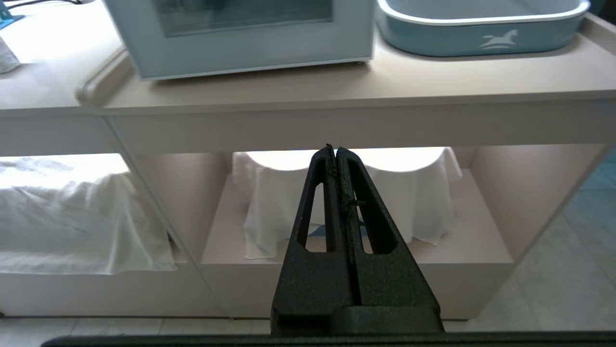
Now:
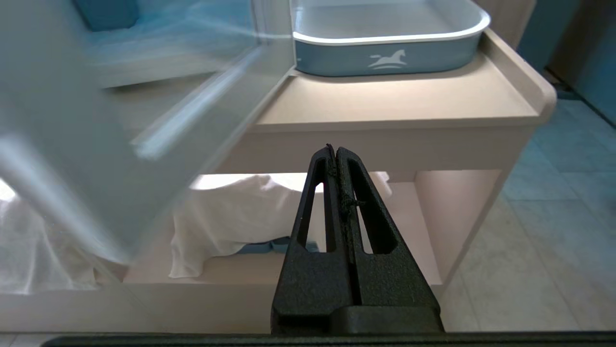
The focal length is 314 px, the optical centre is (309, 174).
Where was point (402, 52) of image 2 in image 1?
[514, 32]
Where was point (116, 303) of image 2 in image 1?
[187, 285]
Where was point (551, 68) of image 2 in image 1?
hidden
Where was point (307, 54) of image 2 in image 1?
[419, 35]
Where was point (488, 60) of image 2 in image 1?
[588, 42]
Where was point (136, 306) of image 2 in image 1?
[206, 288]
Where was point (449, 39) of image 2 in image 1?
[559, 20]
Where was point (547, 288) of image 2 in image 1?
[593, 274]
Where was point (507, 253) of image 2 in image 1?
[549, 240]
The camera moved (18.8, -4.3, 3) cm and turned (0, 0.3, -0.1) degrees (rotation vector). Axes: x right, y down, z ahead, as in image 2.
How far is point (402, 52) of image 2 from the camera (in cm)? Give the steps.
Match in image 1: (514, 32)
Lens distortion: small
Without the rotation = (514, 32) rotated by (0, -0.3, 0.1) degrees = (512, 33)
Parallax in x = 512 - 402 = 110 px
Pixels from centre = 512 - 309 = 203 px
Depth = (focal length * move right - pixels from centre * move ahead) / parallax = (314 * 18.8 - 203 * 3) / 110 = (5903.2 - 609) / 110 = 5294.2 / 110 = 48.1 cm
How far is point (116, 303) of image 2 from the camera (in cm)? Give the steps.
Match in image 1: (187, 285)
Lens distortion: small
Without the rotation = (187, 285) rotated by (0, -0.3, 0.1) degrees = (185, 285)
Parallax in x = 185 - 116 = 69 px
Pixels from centre = 185 - 309 = -124 px
Depth = (focal length * move right - pixels from centre * move ahead) / parallax = (314 * 18.8 - (-124) * 3) / 69 = (5903.2 - (-372)) / 69 = 6275.2 / 69 = 90.9 cm
